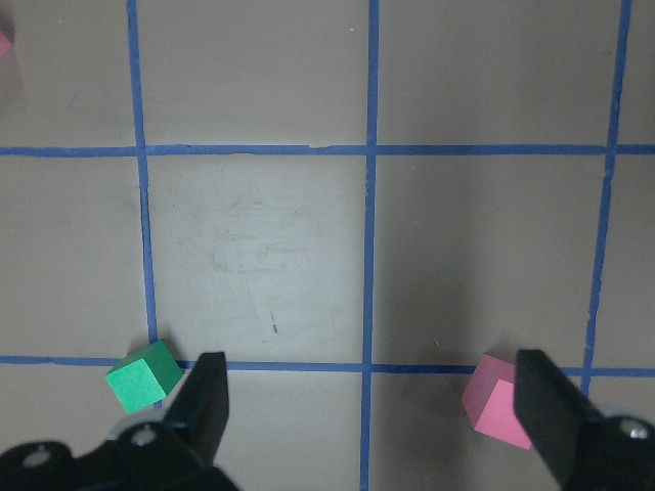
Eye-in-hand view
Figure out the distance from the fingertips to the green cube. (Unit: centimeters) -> around 40.5 cm
